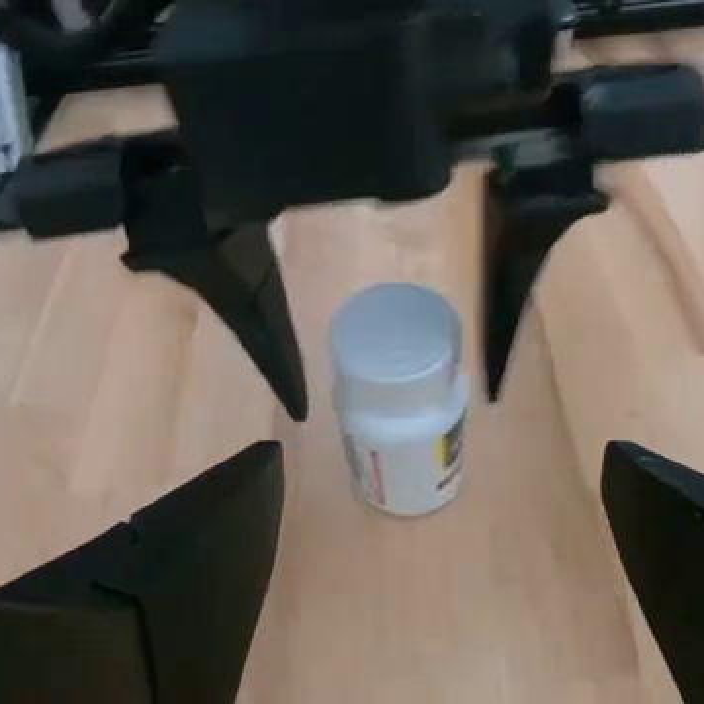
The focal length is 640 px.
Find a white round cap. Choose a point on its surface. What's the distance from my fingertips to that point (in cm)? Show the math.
Where the fingertips would meet: at (453, 464), depth ≈ 10.9 cm
White round cap: at (392, 325), depth ≈ 20.8 cm
Forward = object depth - fingertip depth = 20.8 - 10.9 = 9.9 cm
Right of the fingertips ≈ -1.0 cm
Down from the fingertips ≈ -2.9 cm
Distance = sqrt(forward^2 + right^2 + down^2) = sqrt(9.9^2 + (-1.0)^2 + (-2.9)^2) = 10.4 cm
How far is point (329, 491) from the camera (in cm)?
27.7
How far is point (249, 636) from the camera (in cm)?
8.9
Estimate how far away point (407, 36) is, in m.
0.10
